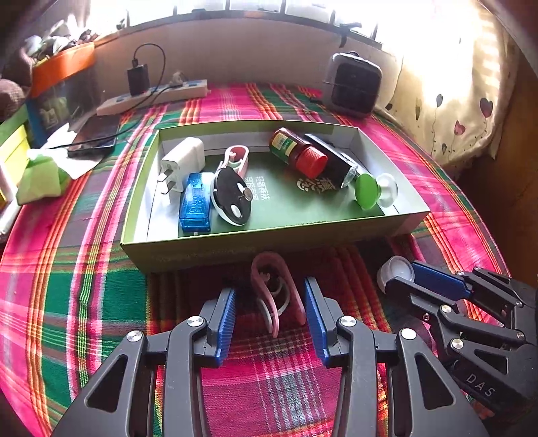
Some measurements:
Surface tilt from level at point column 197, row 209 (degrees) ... 2
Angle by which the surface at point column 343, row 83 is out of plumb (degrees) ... 7
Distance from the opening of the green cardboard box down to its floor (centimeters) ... 3.5
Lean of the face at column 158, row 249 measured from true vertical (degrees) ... 1
